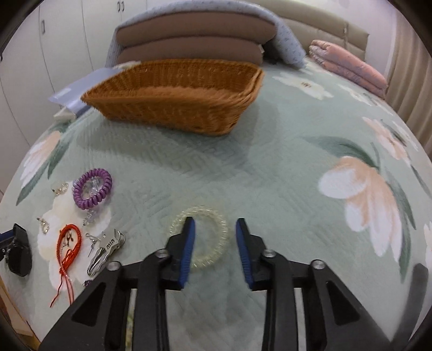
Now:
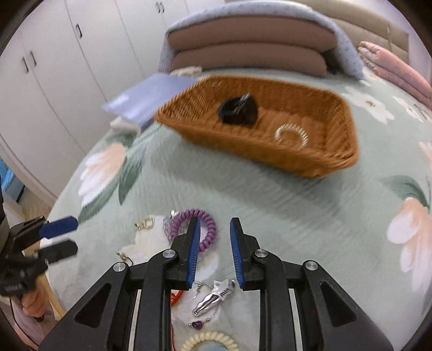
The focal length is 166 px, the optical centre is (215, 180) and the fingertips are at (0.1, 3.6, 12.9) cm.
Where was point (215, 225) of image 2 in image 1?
[111, 180]
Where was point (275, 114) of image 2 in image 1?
[192, 89]
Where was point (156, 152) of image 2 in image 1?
[82, 132]
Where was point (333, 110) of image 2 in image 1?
[249, 79]
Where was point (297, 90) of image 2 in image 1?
[214, 66]
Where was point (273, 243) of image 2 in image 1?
[162, 194]
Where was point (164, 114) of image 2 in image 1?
[90, 95]
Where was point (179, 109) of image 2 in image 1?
[104, 91]
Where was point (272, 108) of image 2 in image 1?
[190, 85]
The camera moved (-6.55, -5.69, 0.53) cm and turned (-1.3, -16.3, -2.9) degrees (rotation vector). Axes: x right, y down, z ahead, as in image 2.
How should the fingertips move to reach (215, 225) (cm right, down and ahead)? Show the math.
Same point in image 1: (111, 180)
Lens distortion: large, but it has little effect on this depth
Without the rotation = (111, 180) rotated by (1.3, 16.3, 2.9) degrees = (168, 173)
Shift in y = 173 − 225 = -52 px
Pixels from centre = 173 − 180 = -7 px
Depth = (focal length × move down − pixels from centre × move ahead) / shift = (166 × (-5.69) − (-7) × 0.53) / (-52) = (-944.54 − (-3.71)) / (-52) = -940.83 / (-52) = 18.1 cm
Right of the camera ≈ 0.0 cm
Down from the camera ≈ 5.1 cm
Offset = (right, down, depth) − fingertips = (0.0, 5.1, 18.1) − (0.1, 3.6, 12.9) = (-0.1, 1.5, 5.2) cm
Between the fingers? no
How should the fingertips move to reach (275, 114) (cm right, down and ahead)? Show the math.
Same point in image 1: (192, 89)
Lens distortion: too large to triangulate
Estimated depth ≈ 26.6 cm
Right of the camera ≈ 10.8 cm
Down from the camera ≈ -11.6 cm
Offset = (right, down, depth) − fingertips = (10.8, -11.6, 26.6) − (0.1, 3.6, 12.9) = (10.7, -15.2, 13.7) cm
Between the fingers? no
